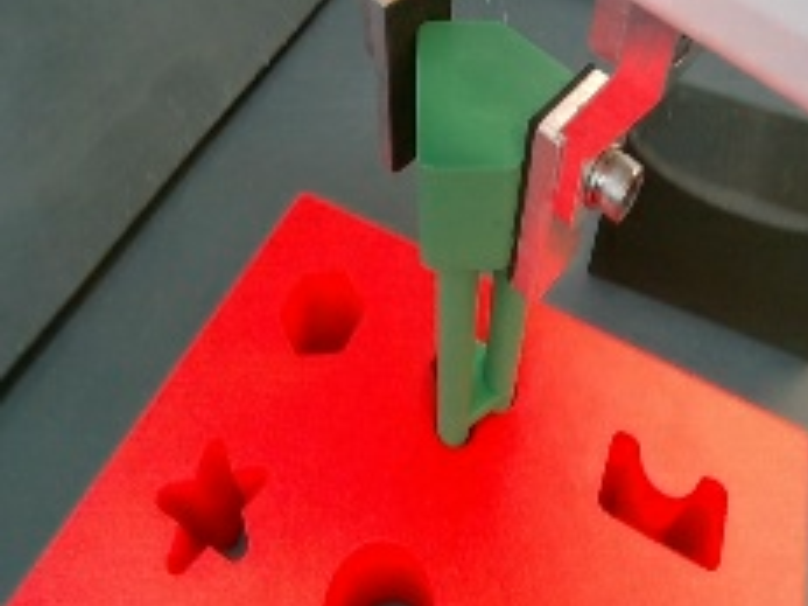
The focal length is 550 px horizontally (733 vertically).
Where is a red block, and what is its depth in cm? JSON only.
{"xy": [568, 572], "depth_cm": 17.6}
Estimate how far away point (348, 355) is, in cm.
21.7
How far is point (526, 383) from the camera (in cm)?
21.0
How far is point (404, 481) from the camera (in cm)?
19.2
